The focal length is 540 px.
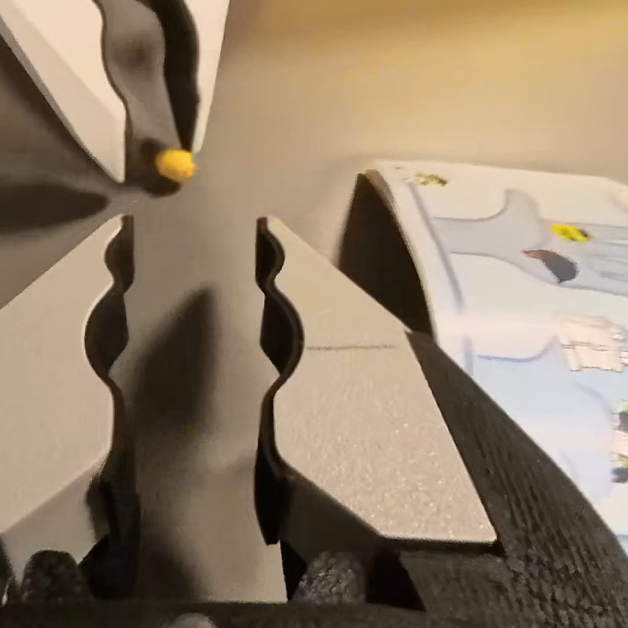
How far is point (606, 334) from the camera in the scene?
153mm

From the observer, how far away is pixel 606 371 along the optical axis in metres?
0.149

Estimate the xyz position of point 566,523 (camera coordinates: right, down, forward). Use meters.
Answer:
(0.028, 0.024, 0.075)

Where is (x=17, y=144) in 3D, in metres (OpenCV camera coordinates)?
(-0.099, -0.057, 0.159)

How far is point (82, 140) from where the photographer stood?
13.8 centimetres

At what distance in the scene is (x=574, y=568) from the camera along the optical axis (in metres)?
0.070

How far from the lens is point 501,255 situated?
161mm

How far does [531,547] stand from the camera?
7.1 cm

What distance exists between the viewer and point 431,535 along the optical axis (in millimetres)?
70

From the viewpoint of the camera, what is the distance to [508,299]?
15.0 centimetres

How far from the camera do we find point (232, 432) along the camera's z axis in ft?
0.503
